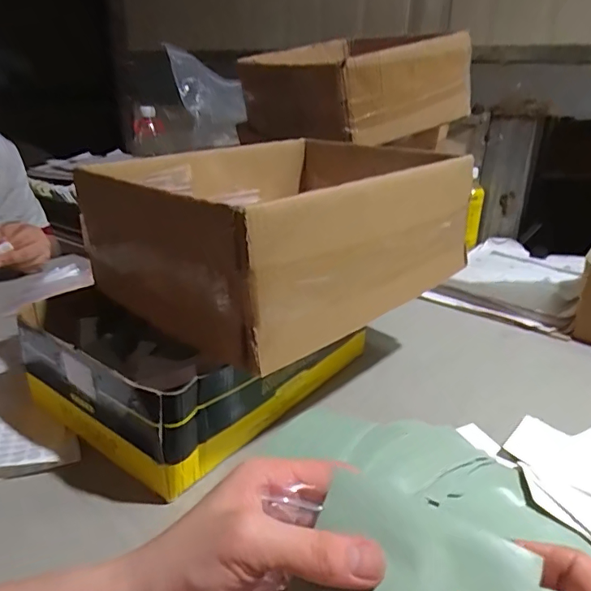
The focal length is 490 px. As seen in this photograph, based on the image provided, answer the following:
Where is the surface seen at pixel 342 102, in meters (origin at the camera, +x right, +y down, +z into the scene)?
(0.064, -0.265, 0.676)

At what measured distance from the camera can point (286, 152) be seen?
614mm

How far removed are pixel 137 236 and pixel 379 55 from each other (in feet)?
1.351

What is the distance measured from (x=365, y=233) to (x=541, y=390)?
0.303 meters

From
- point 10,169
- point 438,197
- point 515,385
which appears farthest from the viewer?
point 10,169

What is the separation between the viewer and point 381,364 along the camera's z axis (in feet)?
1.877

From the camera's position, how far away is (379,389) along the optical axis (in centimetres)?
52.5

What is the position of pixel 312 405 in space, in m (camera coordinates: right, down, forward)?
(0.017, 0.111, 0.495)

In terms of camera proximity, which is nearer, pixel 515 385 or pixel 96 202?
pixel 96 202

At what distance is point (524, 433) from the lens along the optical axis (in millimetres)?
446

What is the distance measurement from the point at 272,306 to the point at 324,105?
633 millimetres

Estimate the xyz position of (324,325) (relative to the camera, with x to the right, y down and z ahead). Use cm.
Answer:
(2.3, 2.4, 38.5)

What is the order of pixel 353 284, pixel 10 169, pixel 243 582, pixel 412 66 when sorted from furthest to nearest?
pixel 10 169, pixel 412 66, pixel 353 284, pixel 243 582

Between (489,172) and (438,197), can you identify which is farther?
(489,172)

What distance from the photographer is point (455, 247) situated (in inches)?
20.04

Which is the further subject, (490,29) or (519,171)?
(519,171)

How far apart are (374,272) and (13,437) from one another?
0.340 metres

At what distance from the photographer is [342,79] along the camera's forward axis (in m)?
0.672

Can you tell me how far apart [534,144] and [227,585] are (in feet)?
3.072

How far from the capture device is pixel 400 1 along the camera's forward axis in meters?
1.037

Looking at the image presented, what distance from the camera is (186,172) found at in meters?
0.539

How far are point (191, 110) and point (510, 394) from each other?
839mm

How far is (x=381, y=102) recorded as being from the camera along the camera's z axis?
70.4 centimetres
